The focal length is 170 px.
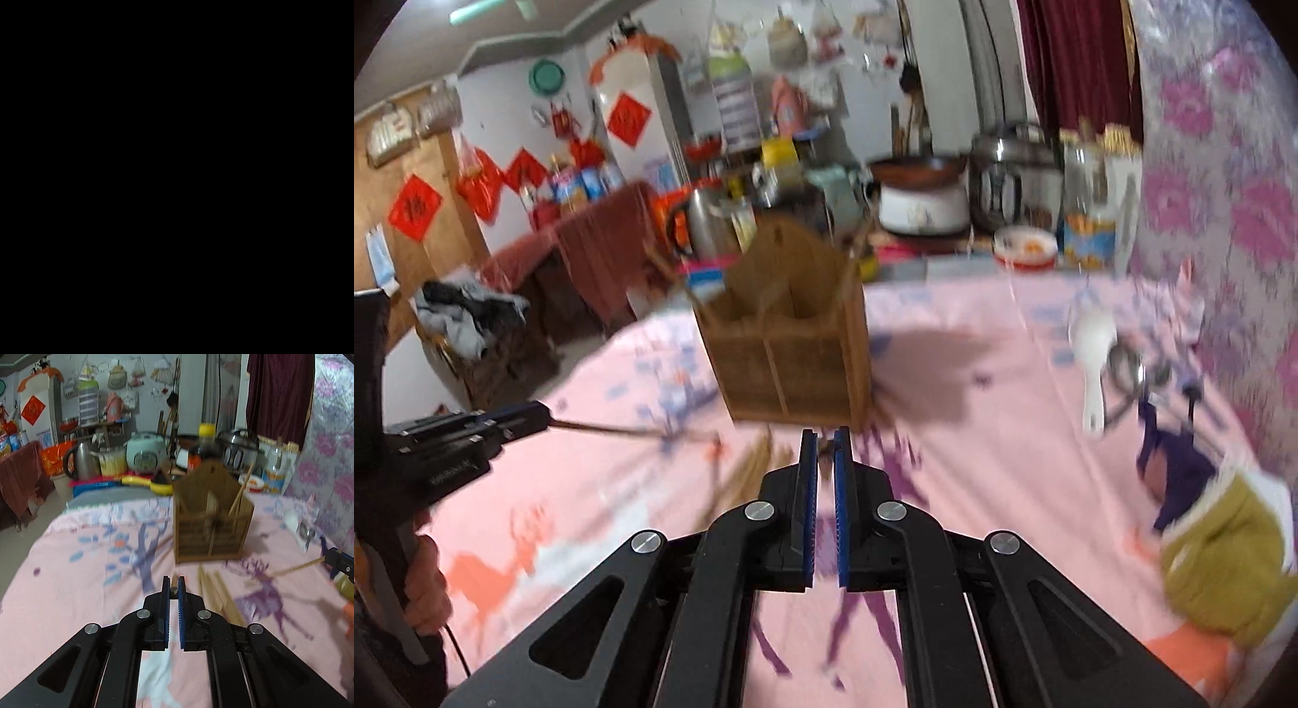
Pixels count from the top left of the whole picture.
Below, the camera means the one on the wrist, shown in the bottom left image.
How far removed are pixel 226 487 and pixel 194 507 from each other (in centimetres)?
7.7

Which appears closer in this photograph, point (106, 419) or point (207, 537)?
point (207, 537)

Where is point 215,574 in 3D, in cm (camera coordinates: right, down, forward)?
(7.7, 8.4, 31.7)

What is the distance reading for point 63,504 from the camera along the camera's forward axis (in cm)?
150.2

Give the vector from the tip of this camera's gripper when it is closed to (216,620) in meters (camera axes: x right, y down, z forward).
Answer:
(0.021, -0.002, -0.063)

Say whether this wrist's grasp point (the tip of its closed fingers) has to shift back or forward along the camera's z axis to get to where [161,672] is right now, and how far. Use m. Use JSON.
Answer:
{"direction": "forward", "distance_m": 0.034}

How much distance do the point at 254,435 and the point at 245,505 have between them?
743 millimetres

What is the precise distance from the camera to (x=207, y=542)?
315mm

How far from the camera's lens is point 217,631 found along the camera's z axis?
59 mm

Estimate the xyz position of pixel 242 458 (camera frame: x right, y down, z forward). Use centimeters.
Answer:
(35.2, -39.2, 78.8)

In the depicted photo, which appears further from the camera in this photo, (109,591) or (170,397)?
(170,397)

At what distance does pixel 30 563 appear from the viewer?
30.0cm

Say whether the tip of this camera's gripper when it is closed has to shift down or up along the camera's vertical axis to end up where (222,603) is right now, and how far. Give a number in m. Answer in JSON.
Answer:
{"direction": "down", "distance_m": 0.082}

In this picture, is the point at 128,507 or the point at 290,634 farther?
the point at 128,507

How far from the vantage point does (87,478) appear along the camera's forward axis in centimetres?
80.2

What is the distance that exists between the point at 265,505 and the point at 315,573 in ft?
1.10

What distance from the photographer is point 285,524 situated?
476 millimetres

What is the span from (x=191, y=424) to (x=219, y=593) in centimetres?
215.3

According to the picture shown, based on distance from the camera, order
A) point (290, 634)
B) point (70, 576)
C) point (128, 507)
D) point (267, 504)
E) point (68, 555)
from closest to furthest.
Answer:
point (290, 634) < point (70, 576) < point (68, 555) < point (128, 507) < point (267, 504)

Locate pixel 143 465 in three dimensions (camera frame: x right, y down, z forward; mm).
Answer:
(-161, -324, 773)

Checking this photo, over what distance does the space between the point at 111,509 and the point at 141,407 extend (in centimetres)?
199.1

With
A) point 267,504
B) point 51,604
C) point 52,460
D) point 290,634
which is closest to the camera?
point 290,634

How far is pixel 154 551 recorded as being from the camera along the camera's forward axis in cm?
36.0

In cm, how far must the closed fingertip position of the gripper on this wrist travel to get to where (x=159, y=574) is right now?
19.0

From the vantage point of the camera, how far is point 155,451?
74.6 centimetres

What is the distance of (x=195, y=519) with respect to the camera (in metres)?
0.28

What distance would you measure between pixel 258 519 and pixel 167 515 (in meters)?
0.29
